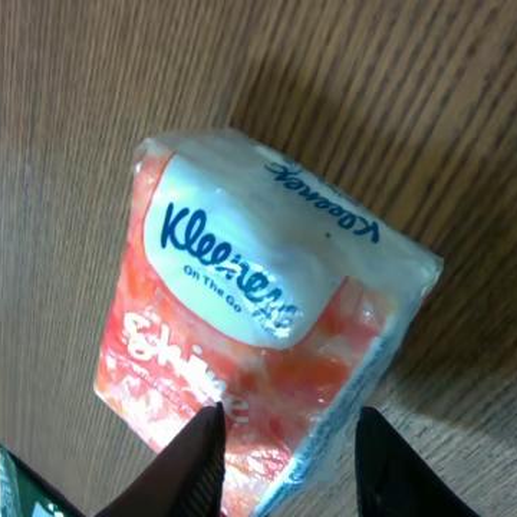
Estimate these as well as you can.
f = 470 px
How far is the thin red crinkled plastic packet at x=273, y=286 from where the fingertips are? Use a full sentence.
Measured from the fingertips, the thin red crinkled plastic packet at x=273, y=286 is 35 millimeters away.

